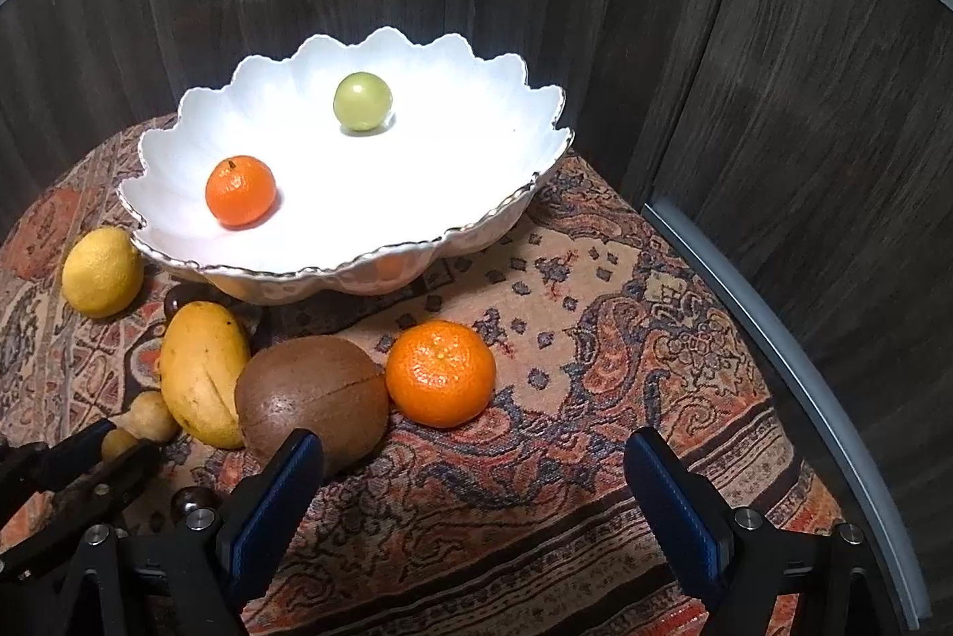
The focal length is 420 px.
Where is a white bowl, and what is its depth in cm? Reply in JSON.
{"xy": [367, 209], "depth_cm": 25.2}
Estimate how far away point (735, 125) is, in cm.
26.4
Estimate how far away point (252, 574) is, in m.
0.063
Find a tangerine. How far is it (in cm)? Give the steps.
Pixel: (439, 370)
Endpoints: (385, 374), (495, 374)
Span in pixels = 495 - 385 = 110 px
True span: about 4.4 cm
Distance = focal length * true span / span in pixels = 420 * 4.4 / 110 = 16.8 cm
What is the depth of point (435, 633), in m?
0.126
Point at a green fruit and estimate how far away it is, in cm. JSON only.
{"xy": [364, 96], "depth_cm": 27.2}
